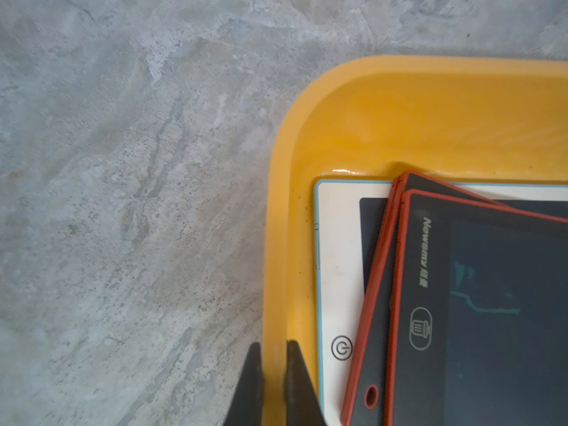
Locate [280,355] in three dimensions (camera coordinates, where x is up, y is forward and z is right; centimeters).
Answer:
(-4.4, 7.9, -0.1)

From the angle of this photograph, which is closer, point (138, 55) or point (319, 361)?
point (319, 361)

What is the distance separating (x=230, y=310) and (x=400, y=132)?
139mm

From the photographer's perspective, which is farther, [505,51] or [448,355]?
[505,51]

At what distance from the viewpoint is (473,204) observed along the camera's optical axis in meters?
0.14

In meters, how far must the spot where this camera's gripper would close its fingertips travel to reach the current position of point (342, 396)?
0.06

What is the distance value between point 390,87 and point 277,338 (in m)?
0.10

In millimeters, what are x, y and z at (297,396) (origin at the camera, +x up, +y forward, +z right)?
(-48, 67, 4)

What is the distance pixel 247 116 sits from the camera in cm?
16.1

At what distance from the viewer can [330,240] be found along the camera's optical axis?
14.3 centimetres

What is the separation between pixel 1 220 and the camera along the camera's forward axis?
13.6cm

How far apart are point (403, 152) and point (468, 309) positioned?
0.291 feet

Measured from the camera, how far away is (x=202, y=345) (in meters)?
0.14

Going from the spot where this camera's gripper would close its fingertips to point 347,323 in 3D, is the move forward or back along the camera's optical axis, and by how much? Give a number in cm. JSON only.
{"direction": "forward", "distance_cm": 4.0}

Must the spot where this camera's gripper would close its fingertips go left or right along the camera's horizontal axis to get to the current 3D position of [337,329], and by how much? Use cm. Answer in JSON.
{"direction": "right", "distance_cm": 3.4}

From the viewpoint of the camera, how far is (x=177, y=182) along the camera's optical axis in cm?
15.1

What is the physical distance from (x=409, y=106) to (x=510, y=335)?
0.13m

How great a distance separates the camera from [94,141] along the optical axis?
5.85 inches

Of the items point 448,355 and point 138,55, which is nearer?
point 448,355

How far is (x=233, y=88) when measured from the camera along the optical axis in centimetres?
16.3

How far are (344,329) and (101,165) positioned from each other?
0.17 metres

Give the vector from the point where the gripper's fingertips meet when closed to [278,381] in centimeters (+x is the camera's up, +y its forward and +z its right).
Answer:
(0.0, -1.8, 0.2)

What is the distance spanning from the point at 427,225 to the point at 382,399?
0.293 ft

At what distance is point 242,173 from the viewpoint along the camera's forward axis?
0.511 feet

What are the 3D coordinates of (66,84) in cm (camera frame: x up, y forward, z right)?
(7.9, 15.2, -14.4)
